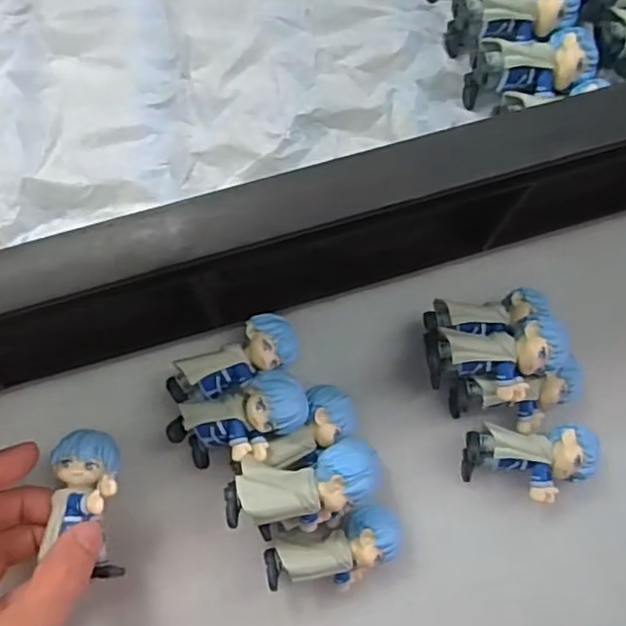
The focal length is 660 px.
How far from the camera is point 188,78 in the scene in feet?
1.078

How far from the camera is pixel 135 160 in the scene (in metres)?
0.316

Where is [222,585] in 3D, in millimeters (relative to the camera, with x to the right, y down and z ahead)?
(-43, 131, 310)

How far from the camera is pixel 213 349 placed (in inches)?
12.39

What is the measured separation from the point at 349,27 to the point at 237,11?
0.177ft

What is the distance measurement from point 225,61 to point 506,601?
0.953 feet

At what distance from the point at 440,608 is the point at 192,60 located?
0.286 m

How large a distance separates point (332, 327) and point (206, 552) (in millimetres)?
125

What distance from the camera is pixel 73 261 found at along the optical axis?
21.6 centimetres

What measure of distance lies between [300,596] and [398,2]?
0.970 feet

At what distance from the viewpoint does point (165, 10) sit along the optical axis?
0.336m

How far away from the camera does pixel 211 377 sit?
0.997ft

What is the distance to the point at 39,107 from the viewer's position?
12.43 inches

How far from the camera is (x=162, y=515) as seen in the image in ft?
1.020

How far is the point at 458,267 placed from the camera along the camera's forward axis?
0.345 meters

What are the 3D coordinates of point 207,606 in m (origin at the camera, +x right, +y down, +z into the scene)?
(-0.050, 0.141, 0.309)

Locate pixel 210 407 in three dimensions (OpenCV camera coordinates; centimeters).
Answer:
(-4.5, 4.3, 29.4)

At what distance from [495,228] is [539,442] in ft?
0.330
